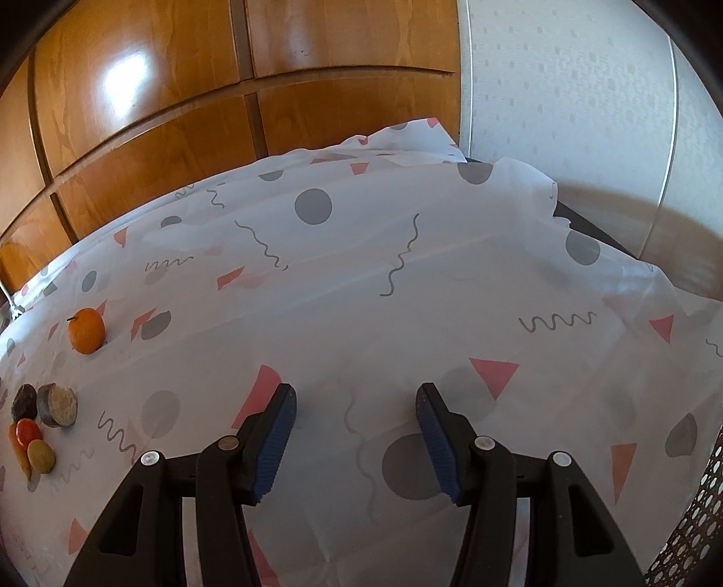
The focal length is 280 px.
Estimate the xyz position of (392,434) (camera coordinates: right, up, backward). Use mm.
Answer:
(16, -51, -109)

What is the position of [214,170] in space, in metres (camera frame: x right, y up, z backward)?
(-0.217, 0.222, -0.348)

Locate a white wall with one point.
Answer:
[564,89]

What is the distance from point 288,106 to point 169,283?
0.315 meters

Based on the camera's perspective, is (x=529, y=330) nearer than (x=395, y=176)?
Yes

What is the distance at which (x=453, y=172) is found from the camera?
7.33 inches

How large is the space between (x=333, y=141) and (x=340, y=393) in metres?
0.414

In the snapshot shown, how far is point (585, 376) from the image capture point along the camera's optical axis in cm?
11.3

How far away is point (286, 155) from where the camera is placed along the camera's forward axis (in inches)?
14.31

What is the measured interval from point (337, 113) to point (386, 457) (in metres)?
0.457

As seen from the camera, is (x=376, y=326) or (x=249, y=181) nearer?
(x=376, y=326)

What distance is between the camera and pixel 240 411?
0.120m

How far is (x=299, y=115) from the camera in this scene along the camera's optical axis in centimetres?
34.0

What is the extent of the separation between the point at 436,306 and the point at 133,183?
46.2 cm

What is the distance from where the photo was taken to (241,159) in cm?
35.4

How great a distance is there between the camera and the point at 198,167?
33.3 cm

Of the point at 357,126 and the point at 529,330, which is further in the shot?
the point at 357,126

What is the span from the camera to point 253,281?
19.1 centimetres
